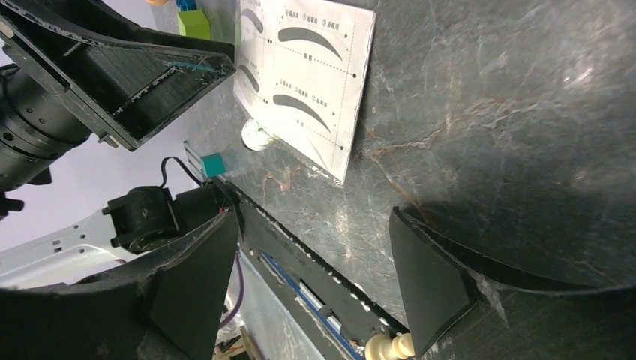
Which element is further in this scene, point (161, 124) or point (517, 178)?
point (161, 124)

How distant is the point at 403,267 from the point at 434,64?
0.075m

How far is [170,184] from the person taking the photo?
2.526 feet

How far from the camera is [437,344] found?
91 mm

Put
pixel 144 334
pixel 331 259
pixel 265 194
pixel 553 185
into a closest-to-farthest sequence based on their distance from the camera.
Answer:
pixel 144 334, pixel 553 185, pixel 331 259, pixel 265 194

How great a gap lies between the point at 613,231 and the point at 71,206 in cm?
84.1

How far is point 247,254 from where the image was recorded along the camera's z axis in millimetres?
465

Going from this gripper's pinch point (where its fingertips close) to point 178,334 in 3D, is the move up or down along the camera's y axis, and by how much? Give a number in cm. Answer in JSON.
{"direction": "down", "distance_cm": 2.4}

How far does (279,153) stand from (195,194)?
273mm

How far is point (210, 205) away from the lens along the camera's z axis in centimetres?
48.2

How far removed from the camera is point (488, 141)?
0.102 m

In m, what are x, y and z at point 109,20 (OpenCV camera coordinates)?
(-0.153, -0.118, 0.236)

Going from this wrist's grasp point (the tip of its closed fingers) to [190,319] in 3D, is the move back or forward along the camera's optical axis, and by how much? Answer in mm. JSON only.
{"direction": "back", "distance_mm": 57}

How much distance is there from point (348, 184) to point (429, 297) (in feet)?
0.307

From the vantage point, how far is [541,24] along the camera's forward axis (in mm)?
80

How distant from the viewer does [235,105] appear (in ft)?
1.055

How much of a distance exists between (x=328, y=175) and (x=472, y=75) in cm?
11.2

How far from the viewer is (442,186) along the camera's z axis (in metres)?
0.124

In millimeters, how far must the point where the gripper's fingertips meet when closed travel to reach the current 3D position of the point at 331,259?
96

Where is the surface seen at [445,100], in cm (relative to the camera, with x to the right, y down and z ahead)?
(4.4, -2.8, 11.1)

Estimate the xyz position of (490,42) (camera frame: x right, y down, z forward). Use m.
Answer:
(0.050, -0.040, 0.092)

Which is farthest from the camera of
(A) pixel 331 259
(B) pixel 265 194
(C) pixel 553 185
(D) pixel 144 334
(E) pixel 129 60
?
(B) pixel 265 194

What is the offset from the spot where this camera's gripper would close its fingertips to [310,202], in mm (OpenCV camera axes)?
(-2, -2, 85)

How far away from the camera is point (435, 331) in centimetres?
9.2

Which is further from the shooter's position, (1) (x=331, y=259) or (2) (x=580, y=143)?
(1) (x=331, y=259)

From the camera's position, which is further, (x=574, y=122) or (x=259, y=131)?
(x=259, y=131)

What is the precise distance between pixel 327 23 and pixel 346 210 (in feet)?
0.334
